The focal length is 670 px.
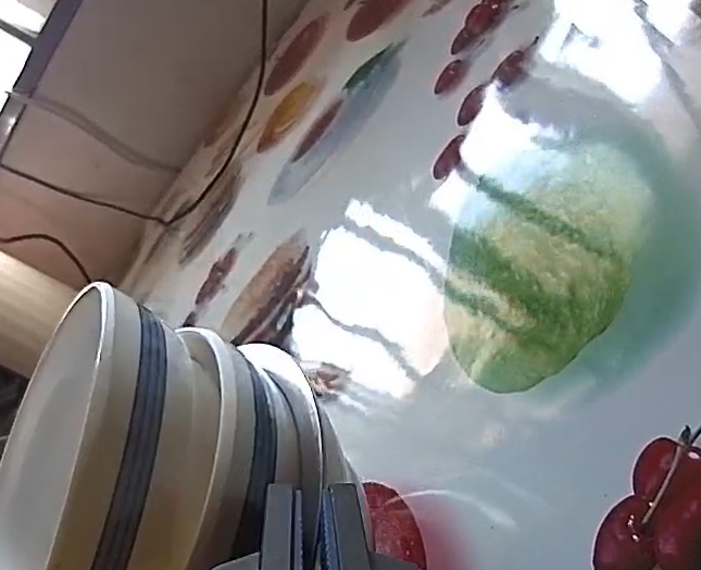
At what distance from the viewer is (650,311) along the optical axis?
0.150 metres

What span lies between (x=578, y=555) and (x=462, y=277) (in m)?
0.106

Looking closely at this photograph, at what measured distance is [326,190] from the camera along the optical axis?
35.4 centimetres

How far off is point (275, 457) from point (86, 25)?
0.662 metres

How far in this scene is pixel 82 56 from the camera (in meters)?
0.667

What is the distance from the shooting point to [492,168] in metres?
0.234

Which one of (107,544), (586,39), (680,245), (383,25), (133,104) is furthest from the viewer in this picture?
(133,104)

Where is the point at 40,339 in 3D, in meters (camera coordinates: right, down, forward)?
(-0.301, 0.051, 0.603)

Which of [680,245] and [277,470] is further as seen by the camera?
[680,245]

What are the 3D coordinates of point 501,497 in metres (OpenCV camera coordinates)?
(0.039, 0.053, 0.161)

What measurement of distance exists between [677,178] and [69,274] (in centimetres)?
78.7

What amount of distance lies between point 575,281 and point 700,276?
0.040m

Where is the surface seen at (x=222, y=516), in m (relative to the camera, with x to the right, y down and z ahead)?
(-0.023, 0.041, 0.113)

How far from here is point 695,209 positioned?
15.1cm

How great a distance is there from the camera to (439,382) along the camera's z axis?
8.05 inches

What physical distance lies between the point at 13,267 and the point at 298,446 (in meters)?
0.591

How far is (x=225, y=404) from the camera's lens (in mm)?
127

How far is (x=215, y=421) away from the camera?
123mm

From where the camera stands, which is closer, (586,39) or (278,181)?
(586,39)

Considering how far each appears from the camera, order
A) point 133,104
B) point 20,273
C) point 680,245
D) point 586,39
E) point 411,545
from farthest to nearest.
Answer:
point 133,104, point 20,273, point 586,39, point 411,545, point 680,245

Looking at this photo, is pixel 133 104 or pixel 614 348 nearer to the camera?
pixel 614 348

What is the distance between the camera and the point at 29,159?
2.399 ft

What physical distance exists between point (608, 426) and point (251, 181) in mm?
378
